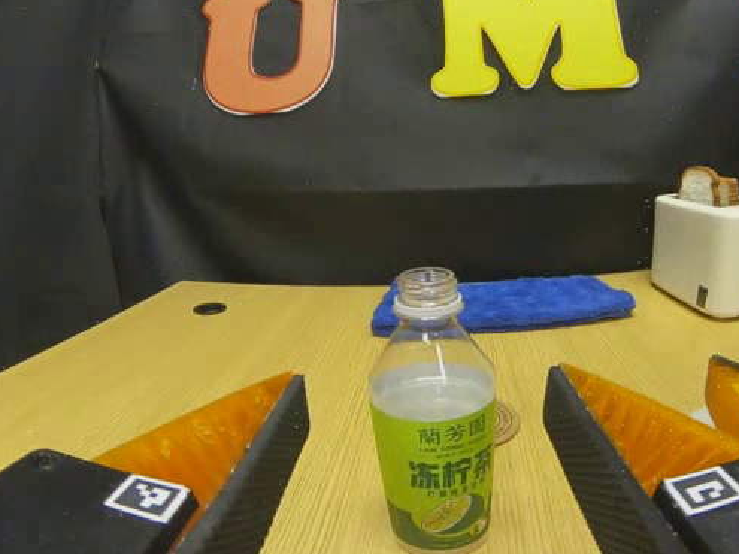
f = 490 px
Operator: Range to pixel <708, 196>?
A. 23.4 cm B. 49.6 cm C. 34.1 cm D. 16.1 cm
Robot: B
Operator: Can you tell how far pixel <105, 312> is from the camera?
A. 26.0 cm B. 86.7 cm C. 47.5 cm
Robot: B
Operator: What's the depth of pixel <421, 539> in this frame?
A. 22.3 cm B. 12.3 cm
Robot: A
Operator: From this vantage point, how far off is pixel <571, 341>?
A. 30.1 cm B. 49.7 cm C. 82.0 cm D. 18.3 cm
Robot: B
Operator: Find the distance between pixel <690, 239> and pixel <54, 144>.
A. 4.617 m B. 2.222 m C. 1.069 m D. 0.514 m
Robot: C
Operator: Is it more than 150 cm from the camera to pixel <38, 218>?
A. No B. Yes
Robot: A
